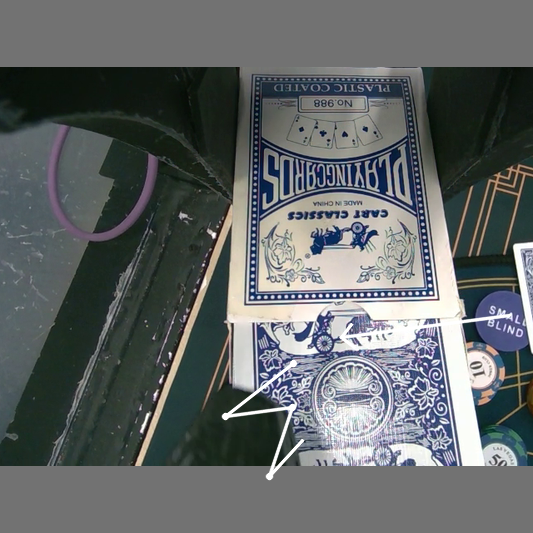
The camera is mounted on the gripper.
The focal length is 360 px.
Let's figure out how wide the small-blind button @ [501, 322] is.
The small-blind button @ [501, 322] measures 3.8 cm across.
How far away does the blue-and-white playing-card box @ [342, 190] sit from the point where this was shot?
The blue-and-white playing-card box @ [342, 190] appears at a camera distance of 10.7 cm.
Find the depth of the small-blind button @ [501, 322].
Relative to the camera, the small-blind button @ [501, 322] sits at a depth of 27.9 cm.
